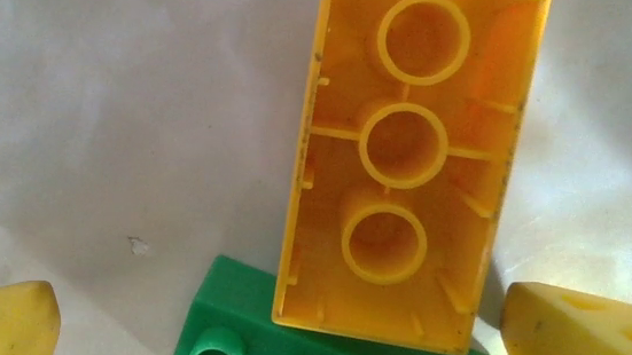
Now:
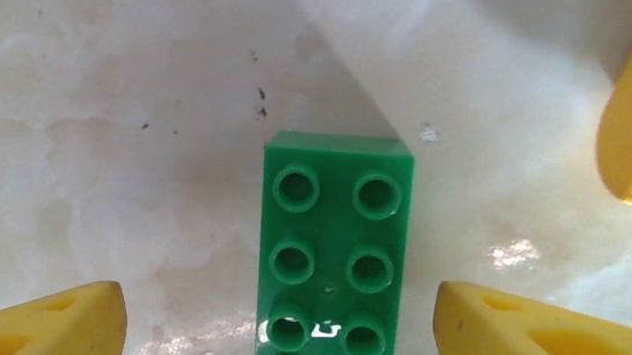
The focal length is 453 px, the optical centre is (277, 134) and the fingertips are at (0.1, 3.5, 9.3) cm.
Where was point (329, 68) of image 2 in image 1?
[21, 195]
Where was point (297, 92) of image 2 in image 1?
out of view
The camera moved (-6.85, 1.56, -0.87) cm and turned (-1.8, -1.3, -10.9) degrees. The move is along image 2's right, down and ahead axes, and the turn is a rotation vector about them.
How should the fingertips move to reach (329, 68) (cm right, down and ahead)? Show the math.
Match in image 1: (21, 195)
Lens distortion: small
With the camera's turn undone = (21, 195) rotated by (1.8, 1.3, 10.9) degrees = (29, 132)
Shift in x = 29 - 329 = -300 px
Pixels from centre = 29 - 277 = -248 px
Depth = (focal length · move right - pixels from centre · move ahead) / shift = (453 · (-6.85) - (-248) · (-0.87)) / (-300) = (-3103.05 - 215.76) / (-300) = -3318.81 / (-300) = 11.1 cm
Right of the camera = (x - centre x) · depth / focal length = (329 - 277) · 11.1 / 453 = 1.3 cm
Down from the camera = (y - centre y) · depth / focal length = (68 - 134) · 11.1 / 453 = -1.6 cm
From the fingertips = (right, down, depth) - fingertips = (1.3, -1.6, 11.1) - (0.1, 3.5, 9.3) = (1.2, -5.1, 1.8) cm
Is that point where the fingertips would close? no
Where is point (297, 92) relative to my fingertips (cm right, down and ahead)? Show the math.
Match in image 1: out of view, so can't triangulate
Depth ≈ 11.2 cm
Right of the camera = (x - centre x) · depth / focal length = (297 - 277) · 11.2 / 453 = 0.5 cm
Down from the camera = (y - centre y) · depth / focal length = (92 - 134) · 11.2 / 453 = -1.0 cm
From the fingertips = (right, down, depth) - fingertips = (0.5, -1.0, 11.2) - (0.1, 3.5, 9.3) = (0.4, -4.5, 1.9) cm
Is that point where the fingertips would close? no
